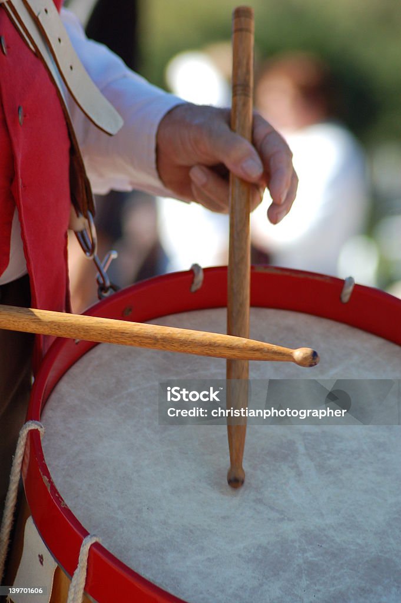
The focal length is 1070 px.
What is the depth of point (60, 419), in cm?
84.6
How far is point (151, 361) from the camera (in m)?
0.926
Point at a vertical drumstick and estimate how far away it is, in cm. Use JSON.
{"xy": [241, 234], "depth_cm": 87.3}
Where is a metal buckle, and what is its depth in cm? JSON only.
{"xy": [92, 254], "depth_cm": 99.2}
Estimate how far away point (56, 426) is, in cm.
84.0
